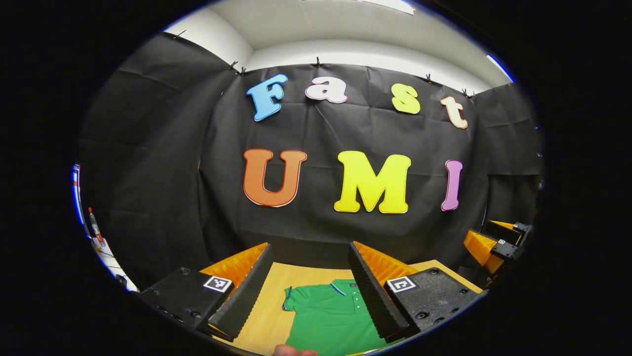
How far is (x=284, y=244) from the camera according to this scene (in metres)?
0.652

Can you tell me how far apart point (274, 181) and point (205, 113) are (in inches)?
23.09

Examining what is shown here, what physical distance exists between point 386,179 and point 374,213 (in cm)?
18.0

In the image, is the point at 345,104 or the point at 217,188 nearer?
the point at 217,188

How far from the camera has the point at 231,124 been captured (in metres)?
0.717

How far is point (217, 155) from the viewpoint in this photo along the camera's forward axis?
659mm

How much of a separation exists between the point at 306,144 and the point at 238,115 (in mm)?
453

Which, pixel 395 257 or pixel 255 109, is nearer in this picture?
pixel 395 257

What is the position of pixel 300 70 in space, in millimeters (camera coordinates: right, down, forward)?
(-94, -801, 773)

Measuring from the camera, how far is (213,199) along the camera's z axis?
2.111 feet

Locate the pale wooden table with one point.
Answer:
(264, 308)

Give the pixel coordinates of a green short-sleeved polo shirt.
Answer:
(332, 316)

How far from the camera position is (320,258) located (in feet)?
2.104

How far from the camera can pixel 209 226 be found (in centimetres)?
63.9

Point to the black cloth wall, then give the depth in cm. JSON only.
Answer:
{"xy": [316, 218], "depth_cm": 65.7}

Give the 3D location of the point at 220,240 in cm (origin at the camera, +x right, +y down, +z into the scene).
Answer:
(-48.9, 35.2, 65.9)

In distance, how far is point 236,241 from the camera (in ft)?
2.186

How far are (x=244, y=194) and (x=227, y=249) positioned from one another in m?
0.368

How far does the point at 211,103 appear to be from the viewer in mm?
652

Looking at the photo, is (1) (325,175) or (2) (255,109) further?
(2) (255,109)
